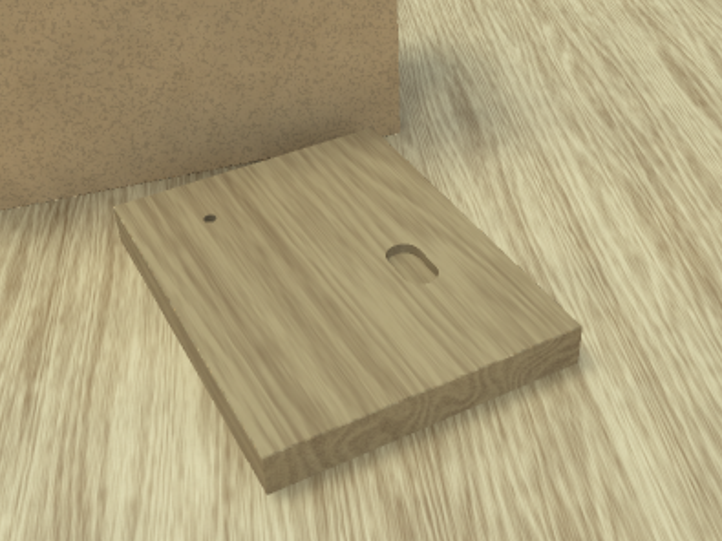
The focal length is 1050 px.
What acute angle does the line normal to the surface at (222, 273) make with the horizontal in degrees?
About 90°
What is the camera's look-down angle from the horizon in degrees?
About 39°
